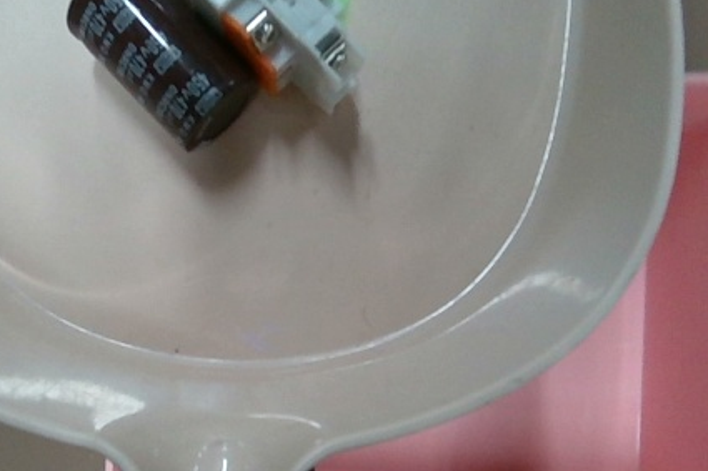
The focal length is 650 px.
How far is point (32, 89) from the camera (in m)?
0.202
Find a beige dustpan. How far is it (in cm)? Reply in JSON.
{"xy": [272, 252], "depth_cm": 19.9}
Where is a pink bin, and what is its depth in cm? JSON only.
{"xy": [663, 361], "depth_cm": 37.2}
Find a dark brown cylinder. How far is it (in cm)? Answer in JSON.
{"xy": [159, 47], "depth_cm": 18.7}
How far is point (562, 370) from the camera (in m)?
0.403
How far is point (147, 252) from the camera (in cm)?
19.9
